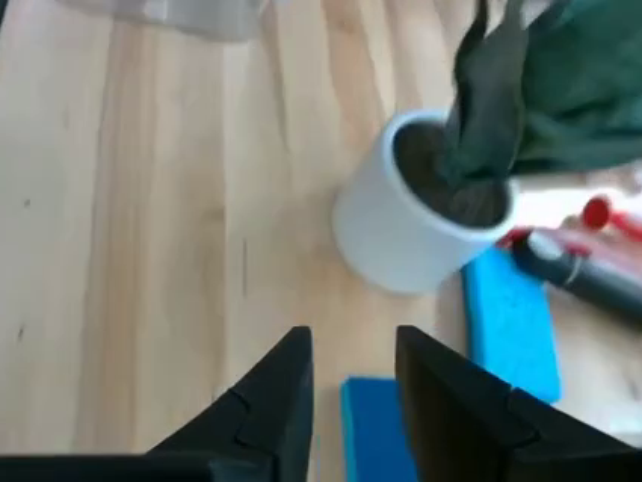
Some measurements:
1. Relative to the gripper, where exactly is the blue sponge at (382, 475): left/right, above/below, ahead/behind, in meters?
right: 0.023, down: 0.134 and forward: 0.105
2. In this image, is the plant less than 0.075m from the tips of the fingers? Answer yes or no.
no
